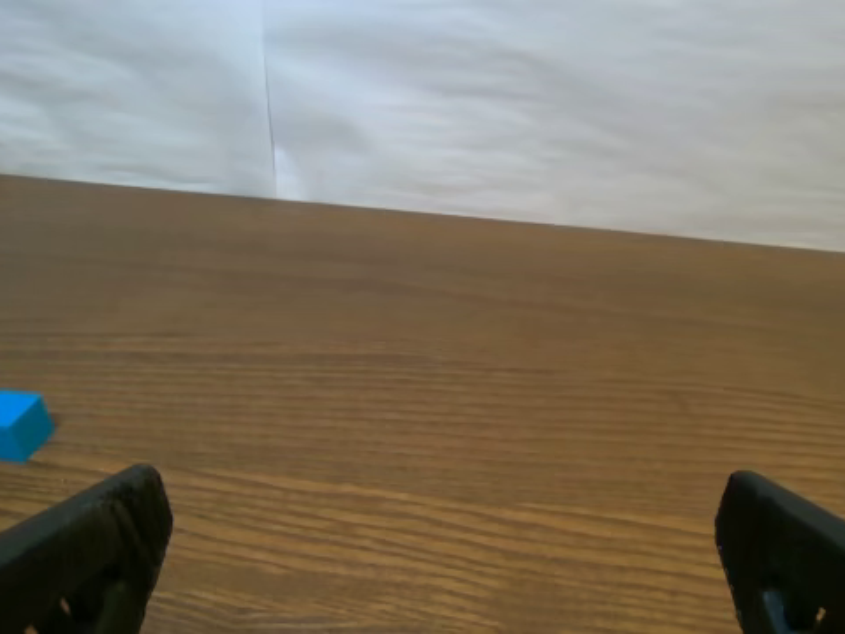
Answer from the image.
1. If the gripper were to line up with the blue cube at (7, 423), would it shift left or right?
left
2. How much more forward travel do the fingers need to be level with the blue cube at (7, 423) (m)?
0.162 m
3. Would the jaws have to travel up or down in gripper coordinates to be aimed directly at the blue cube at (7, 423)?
down
